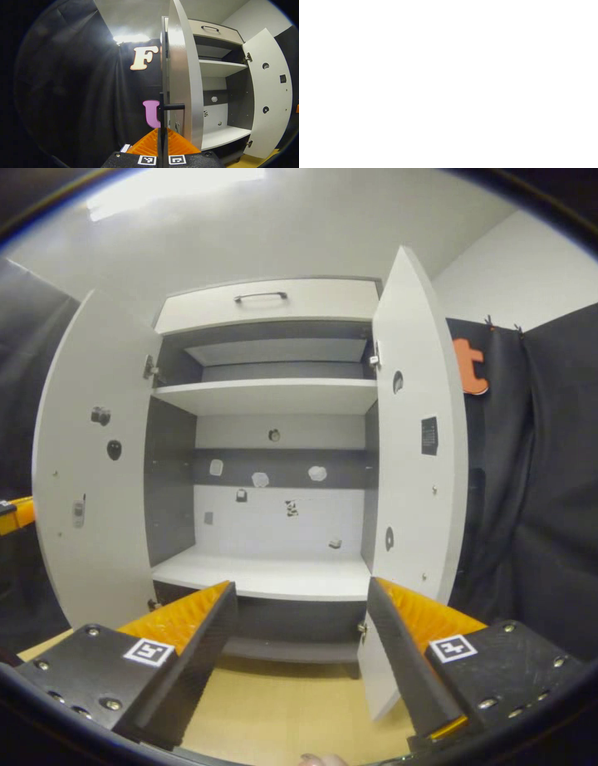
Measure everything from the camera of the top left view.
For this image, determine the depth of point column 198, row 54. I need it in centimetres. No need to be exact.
roughly 61 cm
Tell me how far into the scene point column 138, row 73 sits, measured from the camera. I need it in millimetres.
roughly 895 mm
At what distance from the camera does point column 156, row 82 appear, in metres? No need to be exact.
roughly 0.86 m
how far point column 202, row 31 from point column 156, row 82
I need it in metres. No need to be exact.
roughly 0.60 m
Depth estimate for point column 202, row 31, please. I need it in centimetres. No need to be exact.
roughly 38 cm
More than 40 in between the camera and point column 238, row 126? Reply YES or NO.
NO
